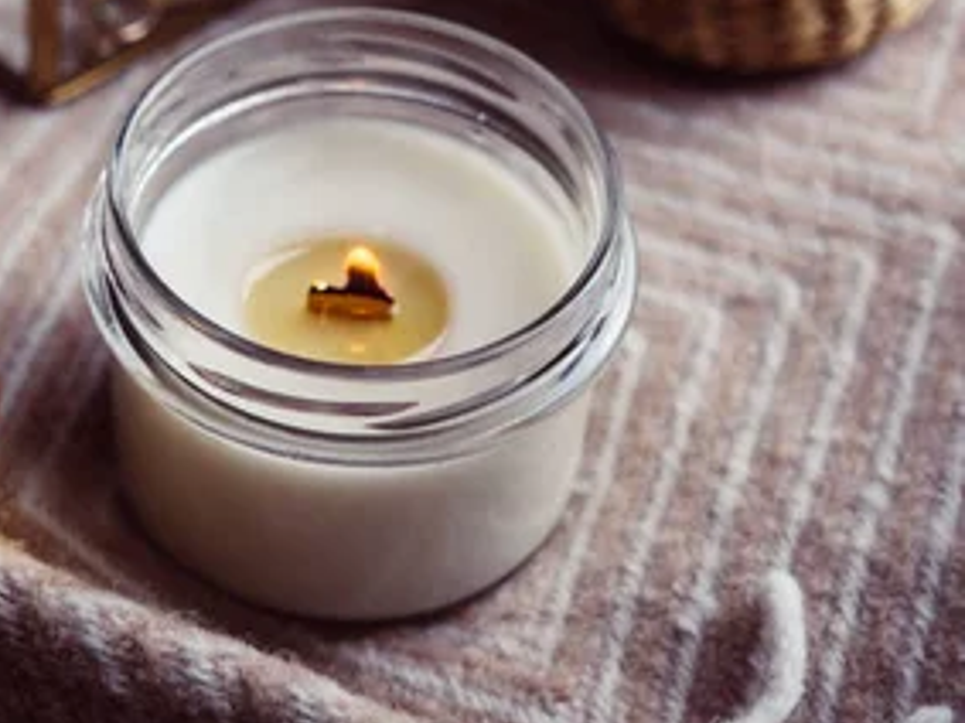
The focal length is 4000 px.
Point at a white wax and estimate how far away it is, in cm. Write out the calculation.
Pixel: (352, 499)
Opposite edges: (329, 615), (380, 121)
Size in the image = √((380 - 329)² + (615 - 121)²) = 497 px
Physical size ≈ 7.5 cm
Depth = focal length × physical size / size in the image = 4000 × 7.5 / 497 = 60.4 cm
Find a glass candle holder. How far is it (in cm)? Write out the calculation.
Pixel: (352, 305)
Opposite edges: (332, 612), (380, 18)
Size in the image = √((380 - 332)² + (612 - 18)²) = 596 px
Physical size ≈ 9.0 cm
Depth = focal length × physical size / size in the image = 4000 × 9.0 / 596 = 60.4 cm
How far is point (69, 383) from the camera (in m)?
0.643
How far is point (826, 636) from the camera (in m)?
0.605
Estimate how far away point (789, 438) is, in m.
0.635
